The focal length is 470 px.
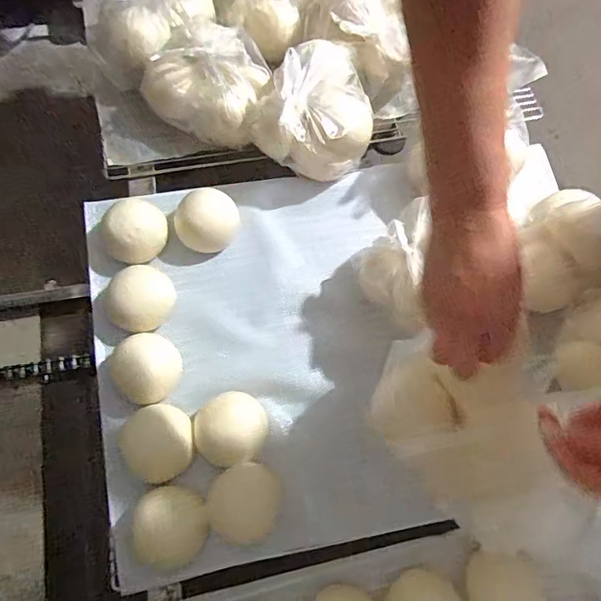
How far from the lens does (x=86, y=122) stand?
120.7 centimetres

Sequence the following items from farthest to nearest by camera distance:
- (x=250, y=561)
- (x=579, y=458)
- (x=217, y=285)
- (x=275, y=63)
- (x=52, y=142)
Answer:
(x=52, y=142), (x=275, y=63), (x=217, y=285), (x=250, y=561), (x=579, y=458)

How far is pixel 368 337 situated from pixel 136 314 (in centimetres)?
30.8

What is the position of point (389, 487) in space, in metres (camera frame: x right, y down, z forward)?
(0.105, 0.221, 0.550)

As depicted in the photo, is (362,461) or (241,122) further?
(241,122)

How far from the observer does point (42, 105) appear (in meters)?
1.19

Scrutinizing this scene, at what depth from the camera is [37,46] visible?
129.4 cm

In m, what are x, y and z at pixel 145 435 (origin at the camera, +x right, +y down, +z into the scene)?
(-0.188, 0.164, 0.564)

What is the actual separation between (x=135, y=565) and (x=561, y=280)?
0.61 metres

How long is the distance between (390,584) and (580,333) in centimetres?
38.0

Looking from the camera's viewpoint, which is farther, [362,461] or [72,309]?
[72,309]

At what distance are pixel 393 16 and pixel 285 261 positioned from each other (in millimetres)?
389

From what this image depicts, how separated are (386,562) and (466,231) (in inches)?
16.76

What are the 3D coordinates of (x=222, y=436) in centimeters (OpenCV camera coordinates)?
(-9.5, 16.6, 56.9)

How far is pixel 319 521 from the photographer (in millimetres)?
544

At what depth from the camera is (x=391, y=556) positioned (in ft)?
1.81

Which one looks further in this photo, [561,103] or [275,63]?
[561,103]

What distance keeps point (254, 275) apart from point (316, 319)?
109 mm

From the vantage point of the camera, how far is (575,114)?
1.53m

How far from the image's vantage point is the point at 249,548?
0.54 meters

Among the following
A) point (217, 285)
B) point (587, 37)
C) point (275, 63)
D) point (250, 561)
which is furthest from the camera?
point (587, 37)

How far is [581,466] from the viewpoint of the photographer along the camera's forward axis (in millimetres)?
293

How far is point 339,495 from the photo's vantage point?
55.0 centimetres
